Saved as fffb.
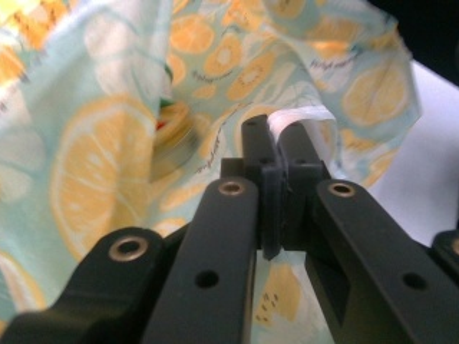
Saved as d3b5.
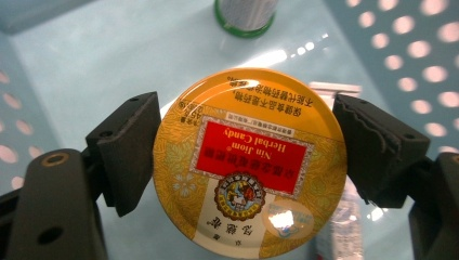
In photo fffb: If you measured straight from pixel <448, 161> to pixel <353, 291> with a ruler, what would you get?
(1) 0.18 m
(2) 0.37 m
(2)
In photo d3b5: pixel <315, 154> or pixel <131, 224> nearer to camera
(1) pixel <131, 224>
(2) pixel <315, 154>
(2)
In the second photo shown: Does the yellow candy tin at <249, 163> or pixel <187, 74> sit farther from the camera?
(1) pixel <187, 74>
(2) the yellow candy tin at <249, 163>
(1)
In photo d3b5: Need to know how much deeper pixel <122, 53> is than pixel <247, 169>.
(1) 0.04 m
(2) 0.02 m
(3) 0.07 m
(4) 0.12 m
(3)
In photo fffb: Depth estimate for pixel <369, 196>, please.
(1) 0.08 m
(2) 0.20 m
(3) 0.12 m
(1)
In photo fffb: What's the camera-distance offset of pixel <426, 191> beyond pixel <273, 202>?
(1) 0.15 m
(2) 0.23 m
(2)
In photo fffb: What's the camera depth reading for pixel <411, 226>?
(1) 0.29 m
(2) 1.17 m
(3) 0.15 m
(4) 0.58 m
(1)
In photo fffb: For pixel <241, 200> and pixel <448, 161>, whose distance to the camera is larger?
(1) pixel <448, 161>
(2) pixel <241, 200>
(1)
